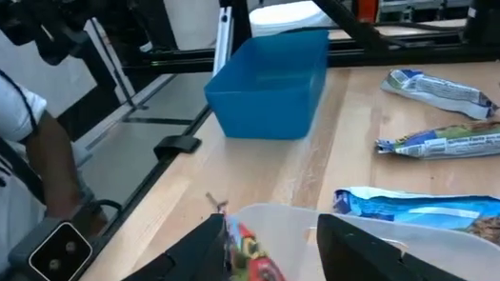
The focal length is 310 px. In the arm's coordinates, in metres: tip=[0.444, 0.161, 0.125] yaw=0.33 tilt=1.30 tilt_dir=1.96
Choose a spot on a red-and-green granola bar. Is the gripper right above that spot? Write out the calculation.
Red-and-green granola bar: at (255, 270)
Where the gripper would land: below the picture
Gap right in the picture ≈ -0.006 m
Gap up in the picture ≈ -0.018 m (measured parallel to the ground, though from here the point appears above the landing spot)
Picture right, in the arm's axes = (cos(yaw), sin(yaw)) = (cos(0.33), sin(0.33)) = (0.946, 0.324)
Picture up, in the arm's axes = (-sin(yaw), cos(yaw)) = (-0.324, 0.946)
Move = gap right × picture right + gap up × picture up = -0.006 × (0.946, 0.324) + (-0.018) × (-0.324, 0.946) = (0.000, -0.019) m
New position = tip + move = (0.444, 0.161) + (0.000, -0.019) = (0.444, 0.142) m
Distance to move = √(0.000² + (-0.019)²) = 0.019 m
Lined up (within 0.02 m)? 0.019 < 0.02, so yes
